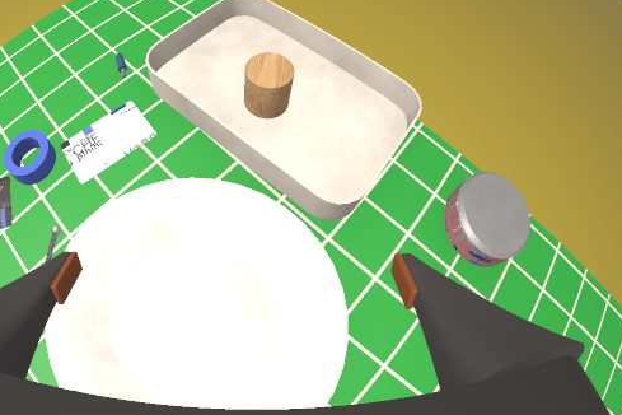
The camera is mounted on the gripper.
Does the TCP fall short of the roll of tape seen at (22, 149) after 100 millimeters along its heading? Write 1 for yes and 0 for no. 1
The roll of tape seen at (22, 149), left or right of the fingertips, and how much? Left 228 millimeters
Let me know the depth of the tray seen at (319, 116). 361 millimeters
